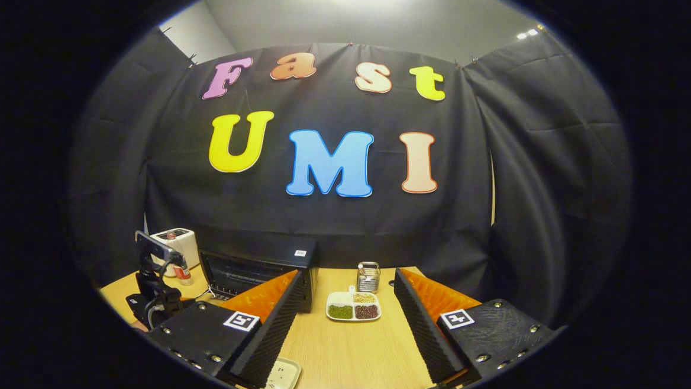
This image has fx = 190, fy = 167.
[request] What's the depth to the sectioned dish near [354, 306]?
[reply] Around 45.5 cm.
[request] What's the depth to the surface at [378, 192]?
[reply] Around 75.5 cm.
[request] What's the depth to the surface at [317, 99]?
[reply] Around 74.6 cm.
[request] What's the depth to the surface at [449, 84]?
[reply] Around 79.4 cm.
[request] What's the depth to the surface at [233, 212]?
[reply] Around 72.8 cm.
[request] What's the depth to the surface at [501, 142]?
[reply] Around 66.5 cm.
